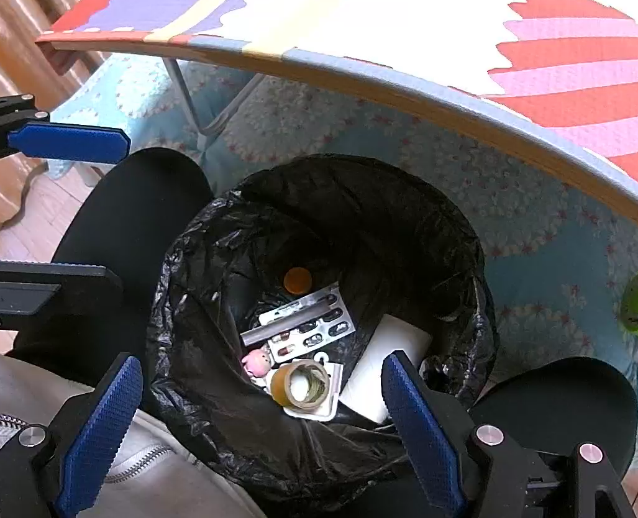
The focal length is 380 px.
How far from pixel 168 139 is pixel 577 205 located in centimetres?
59.5

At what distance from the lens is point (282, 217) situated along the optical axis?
329 millimetres

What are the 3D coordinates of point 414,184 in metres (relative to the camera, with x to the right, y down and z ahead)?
(0.069, -0.053, 0.265)

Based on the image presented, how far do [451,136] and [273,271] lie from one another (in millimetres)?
280

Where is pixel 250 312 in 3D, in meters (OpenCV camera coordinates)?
(-0.073, 0.057, 0.402)

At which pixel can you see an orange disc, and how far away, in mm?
[296,279], 415 mm

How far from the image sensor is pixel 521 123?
0.14 meters

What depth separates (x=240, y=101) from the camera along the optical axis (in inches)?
22.36

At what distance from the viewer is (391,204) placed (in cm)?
29.3

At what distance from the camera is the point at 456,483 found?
2.58 inches

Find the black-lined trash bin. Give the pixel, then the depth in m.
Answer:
(200, 256), 0.289 m

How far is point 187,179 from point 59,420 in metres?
0.34

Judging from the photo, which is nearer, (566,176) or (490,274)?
(566,176)

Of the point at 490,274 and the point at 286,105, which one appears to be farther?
the point at 286,105

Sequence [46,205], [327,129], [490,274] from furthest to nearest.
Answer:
[46,205], [327,129], [490,274]

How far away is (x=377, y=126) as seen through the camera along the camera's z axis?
0.47 m

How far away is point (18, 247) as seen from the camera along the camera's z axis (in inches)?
42.43

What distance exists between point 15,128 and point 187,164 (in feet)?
0.88

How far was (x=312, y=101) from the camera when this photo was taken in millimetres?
507
